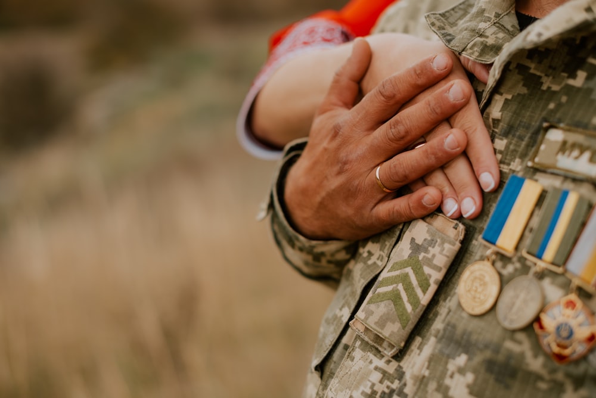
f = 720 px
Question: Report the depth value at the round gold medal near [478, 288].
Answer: approx. 44.0 cm

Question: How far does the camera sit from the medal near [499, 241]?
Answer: approx. 43.7 cm

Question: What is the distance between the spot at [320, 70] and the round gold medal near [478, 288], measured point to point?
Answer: approx. 26.2 cm

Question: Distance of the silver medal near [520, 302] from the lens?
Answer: approx. 41.9 cm

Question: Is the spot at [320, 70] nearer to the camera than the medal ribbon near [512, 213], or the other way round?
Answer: the medal ribbon near [512, 213]

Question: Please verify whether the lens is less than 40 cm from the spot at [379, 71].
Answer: no

